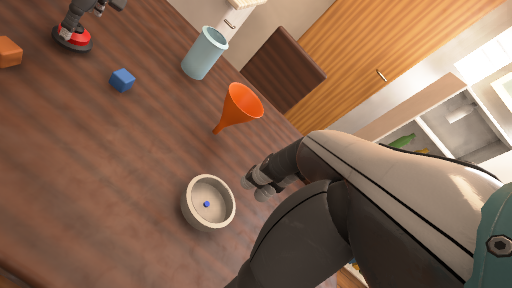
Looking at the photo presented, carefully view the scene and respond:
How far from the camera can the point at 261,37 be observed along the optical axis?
229.4 cm

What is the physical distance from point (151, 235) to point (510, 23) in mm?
2638

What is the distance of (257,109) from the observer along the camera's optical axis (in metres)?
0.616

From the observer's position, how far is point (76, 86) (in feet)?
1.526

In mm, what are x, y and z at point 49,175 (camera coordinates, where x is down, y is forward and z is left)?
(46, 360, 302)

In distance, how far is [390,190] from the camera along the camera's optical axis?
0.214ft

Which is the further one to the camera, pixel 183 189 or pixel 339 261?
pixel 183 189

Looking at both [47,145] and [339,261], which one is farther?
[47,145]

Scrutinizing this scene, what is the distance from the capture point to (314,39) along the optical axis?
199.5 centimetres

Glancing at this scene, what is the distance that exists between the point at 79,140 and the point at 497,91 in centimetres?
261.9

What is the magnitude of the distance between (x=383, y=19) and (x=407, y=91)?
0.728 meters

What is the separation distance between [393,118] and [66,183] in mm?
2054

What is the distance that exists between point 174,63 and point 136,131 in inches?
11.41

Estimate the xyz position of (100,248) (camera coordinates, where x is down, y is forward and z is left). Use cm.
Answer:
(14.9, 35.3, 22.2)

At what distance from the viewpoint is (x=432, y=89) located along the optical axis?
1.783m

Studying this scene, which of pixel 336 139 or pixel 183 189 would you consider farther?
pixel 183 189

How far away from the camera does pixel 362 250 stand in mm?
67

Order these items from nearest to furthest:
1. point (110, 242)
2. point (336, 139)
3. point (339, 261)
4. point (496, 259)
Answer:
point (496, 259) → point (339, 261) → point (336, 139) → point (110, 242)

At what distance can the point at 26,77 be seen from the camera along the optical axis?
16.30 inches

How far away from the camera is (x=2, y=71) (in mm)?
395

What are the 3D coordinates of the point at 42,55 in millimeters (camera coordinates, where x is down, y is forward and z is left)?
(-163, 454, 393)

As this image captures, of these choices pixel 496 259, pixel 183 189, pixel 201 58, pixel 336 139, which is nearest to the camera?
pixel 496 259

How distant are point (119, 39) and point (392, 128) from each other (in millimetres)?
1812
